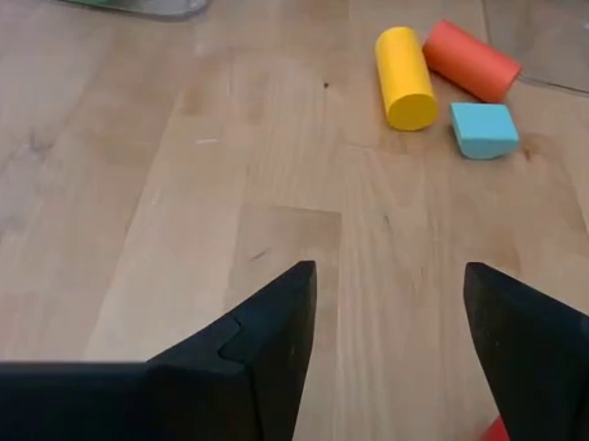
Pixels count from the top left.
What's the camera's distance to the light-blue block?
1) 33.3 centimeters 2) 23.3 centimeters
Answer:
2)
Need to know how long the orange cylinder @ (470, 58) is before moving on.
1) 2.8 centimeters 2) 6.1 centimeters
Answer:
2)
The yellow cylinder @ (404, 76) — how wide is it in reality?
1) 6.7 centimeters 2) 2.8 centimeters 3) 4.4 centimeters 4) 1.8 centimeters
Answer:
2)
Estimate how far from the lens the yellow cylinder @ (404, 76) is.
1) 57.7 centimeters 2) 23.2 centimeters 3) 36.6 centimeters
Answer:
2)
